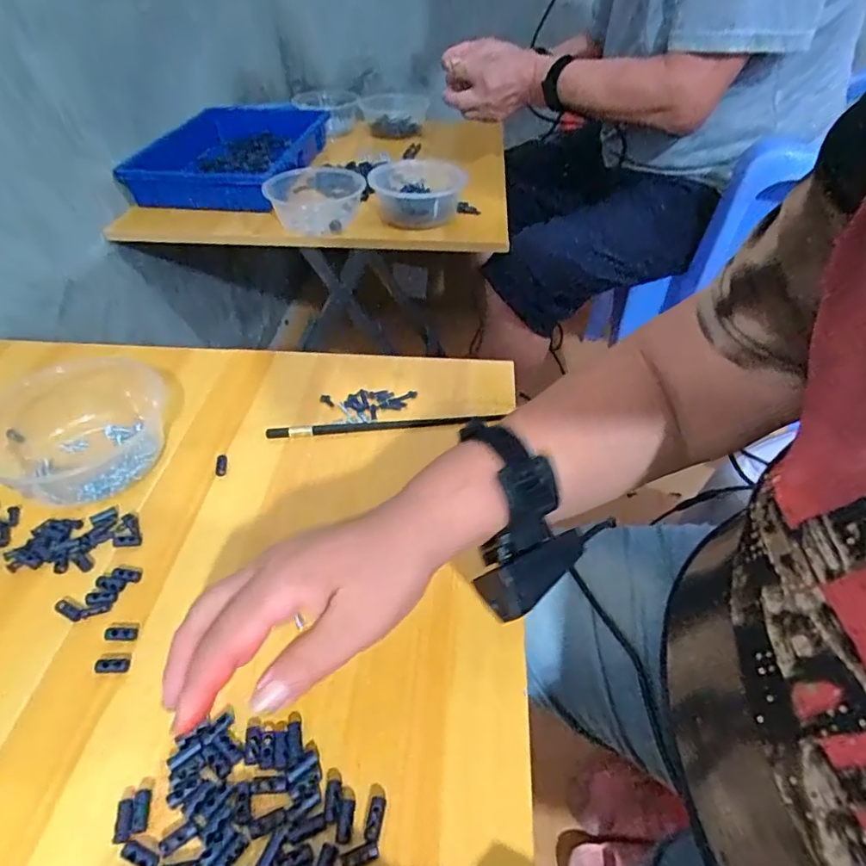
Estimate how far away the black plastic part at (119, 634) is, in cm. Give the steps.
Endpoints: (104, 633), (138, 633)
Physical size ≈ 2.2 cm
Size in pixels = 138 - 104 = 34 px
Focal length ≈ 550 px
Depth = focal length · physical size / size in pixels = 550 · 2.2 / 34 = 35.6 cm
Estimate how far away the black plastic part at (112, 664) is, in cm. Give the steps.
Endpoints: (94, 665), (130, 664)
Physical size ≈ 2.2 cm
Size in pixels = √((130 - 94)² + (665 - 664)²) = 36 px
Depth = focal length · physical size / size in pixels = 550 · 2.2 / 36 = 33.6 cm
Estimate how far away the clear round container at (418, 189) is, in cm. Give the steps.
Endpoints: (367, 180), (468, 180)
Physical size ≈ 14.7 cm
Size in pixels = 468 - 367 = 101 px
Depth = focal length · physical size / size in pixels = 550 · 14.7 / 101 = 80.0 cm
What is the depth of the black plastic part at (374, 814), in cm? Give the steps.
Endpoints: (379, 794), (370, 841)
Physical size ≈ 2.5 cm
Size in pixels = √((379 - 370)² + (841 - 794)²) = 48 px
Depth = focal length · physical size / size in pixels = 550 · 2.5 / 48 = 28.6 cm
